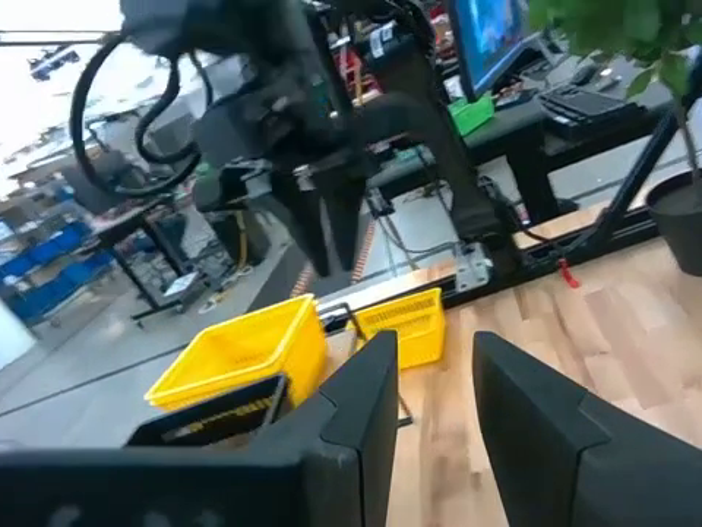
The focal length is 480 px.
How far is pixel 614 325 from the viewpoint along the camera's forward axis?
567 mm

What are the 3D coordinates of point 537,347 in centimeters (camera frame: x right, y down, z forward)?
(24.5, 11.1, 60.2)

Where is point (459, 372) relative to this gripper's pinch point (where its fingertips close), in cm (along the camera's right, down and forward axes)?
(12.9, 12.9, 52.7)

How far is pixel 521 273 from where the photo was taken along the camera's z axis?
0.74m

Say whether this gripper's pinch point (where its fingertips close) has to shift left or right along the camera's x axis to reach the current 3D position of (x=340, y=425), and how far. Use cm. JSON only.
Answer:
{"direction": "left", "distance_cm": 2.1}

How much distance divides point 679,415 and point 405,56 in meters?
0.47

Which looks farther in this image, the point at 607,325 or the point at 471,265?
the point at 471,265

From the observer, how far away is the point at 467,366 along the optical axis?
637 mm

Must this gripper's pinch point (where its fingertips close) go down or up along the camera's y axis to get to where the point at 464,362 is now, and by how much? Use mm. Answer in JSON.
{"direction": "down", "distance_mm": 118}

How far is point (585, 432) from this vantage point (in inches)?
2.31

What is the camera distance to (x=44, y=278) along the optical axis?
15.780ft

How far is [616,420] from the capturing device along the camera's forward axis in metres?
0.06

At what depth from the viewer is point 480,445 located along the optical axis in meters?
0.51

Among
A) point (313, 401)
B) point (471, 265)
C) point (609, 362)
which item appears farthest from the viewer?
point (471, 265)

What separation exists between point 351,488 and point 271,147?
0.993 ft

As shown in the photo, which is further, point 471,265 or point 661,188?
point 471,265

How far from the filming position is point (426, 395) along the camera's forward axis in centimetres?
62.7

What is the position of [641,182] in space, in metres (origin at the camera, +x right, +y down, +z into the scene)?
(0.402, -0.113, 0.621)

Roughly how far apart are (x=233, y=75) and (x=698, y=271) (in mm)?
589

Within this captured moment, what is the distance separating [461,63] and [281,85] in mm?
666

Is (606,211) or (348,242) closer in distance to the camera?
(348,242)

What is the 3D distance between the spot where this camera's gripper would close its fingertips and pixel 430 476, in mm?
463

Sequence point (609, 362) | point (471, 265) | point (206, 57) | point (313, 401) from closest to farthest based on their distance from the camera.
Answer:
point (313, 401), point (206, 57), point (609, 362), point (471, 265)

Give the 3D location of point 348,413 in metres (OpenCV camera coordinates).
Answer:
(0.000, 0.021, 0.067)

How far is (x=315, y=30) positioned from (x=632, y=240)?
22.70 inches

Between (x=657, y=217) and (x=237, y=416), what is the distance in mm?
536

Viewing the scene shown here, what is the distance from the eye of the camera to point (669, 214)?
0.54 m
